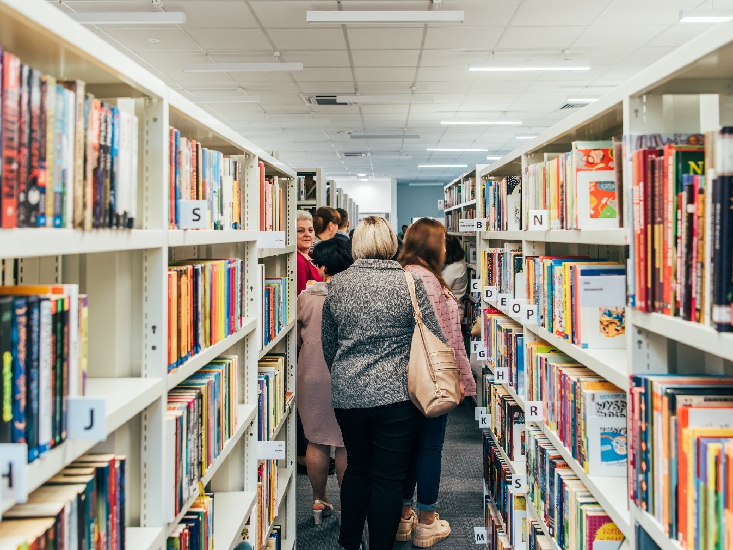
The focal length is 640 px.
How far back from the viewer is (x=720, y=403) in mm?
1048

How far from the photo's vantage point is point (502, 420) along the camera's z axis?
298 centimetres

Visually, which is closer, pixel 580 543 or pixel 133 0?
pixel 580 543

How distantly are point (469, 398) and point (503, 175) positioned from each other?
2.56m

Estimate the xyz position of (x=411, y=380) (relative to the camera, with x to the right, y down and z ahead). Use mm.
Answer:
(169, 398, 2428)

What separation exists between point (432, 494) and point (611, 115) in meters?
2.14

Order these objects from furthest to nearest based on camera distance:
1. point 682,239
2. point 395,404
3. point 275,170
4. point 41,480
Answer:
point 275,170 → point 395,404 → point 682,239 → point 41,480

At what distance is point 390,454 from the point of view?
254 centimetres

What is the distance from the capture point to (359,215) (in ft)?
65.2

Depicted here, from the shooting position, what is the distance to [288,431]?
3207 millimetres

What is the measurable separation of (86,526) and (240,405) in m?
1.23

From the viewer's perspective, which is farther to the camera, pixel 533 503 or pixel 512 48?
pixel 512 48

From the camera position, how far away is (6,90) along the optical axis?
783mm

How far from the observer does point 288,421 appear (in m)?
3.20

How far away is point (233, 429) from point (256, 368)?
13.3 inches

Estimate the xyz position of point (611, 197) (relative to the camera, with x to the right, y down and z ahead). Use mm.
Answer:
(654, -206, 1704)

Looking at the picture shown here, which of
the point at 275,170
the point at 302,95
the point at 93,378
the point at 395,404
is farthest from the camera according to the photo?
the point at 302,95

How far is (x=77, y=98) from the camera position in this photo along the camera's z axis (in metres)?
0.98

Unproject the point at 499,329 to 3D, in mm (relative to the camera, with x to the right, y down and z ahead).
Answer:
(641, 261, 3091)

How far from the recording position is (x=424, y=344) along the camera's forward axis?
7.96 feet

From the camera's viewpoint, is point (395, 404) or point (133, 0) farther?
point (133, 0)

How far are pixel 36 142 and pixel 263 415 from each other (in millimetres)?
1778

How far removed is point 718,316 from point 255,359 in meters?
1.66
